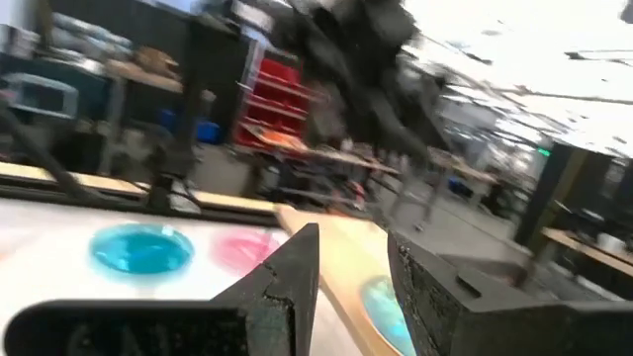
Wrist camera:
**Which of the two, the point at (x=153, y=196) or the point at (x=526, y=73), is further from the camera?**
the point at (x=526, y=73)

**Which is at less depth: the point at (x=467, y=236) or the point at (x=105, y=54)?**
the point at (x=105, y=54)

**Which of the point at (x=502, y=277) and the point at (x=130, y=255) is at the greater distance from the camera?**
the point at (x=502, y=277)

**Given 2 m, is the point at (x=389, y=187) nearer the camera than that?**
no

**Not the pixel distance, the real one: how far is the point at (x=105, y=54) from the point at (x=467, y=236)? No need to be exact.**
4.3 m

**How much distance lies between the point at (x=153, y=196) and the point at (x=389, y=187), point to point? No need to be exact.**
3.5 m

**need distance the point at (x=502, y=277) to the point at (x=130, y=255)
No need to be exact.**
3.7 m

